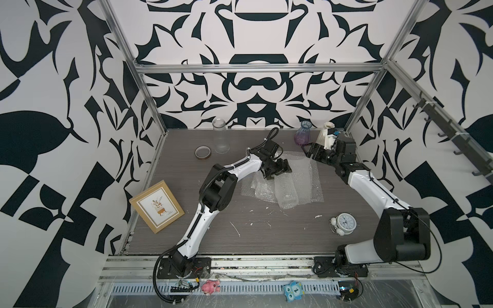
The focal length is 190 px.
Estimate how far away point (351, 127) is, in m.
1.228
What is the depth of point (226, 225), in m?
0.860
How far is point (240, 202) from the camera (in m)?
0.928
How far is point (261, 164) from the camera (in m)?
0.764
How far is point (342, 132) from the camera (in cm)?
124.1
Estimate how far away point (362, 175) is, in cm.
58.9
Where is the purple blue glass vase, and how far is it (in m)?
(303, 134), 1.073 m
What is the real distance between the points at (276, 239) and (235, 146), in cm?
54.4
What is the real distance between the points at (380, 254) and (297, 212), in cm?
44.0
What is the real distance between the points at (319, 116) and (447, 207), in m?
0.715
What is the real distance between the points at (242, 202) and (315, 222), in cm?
34.6
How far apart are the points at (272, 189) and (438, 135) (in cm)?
64.0
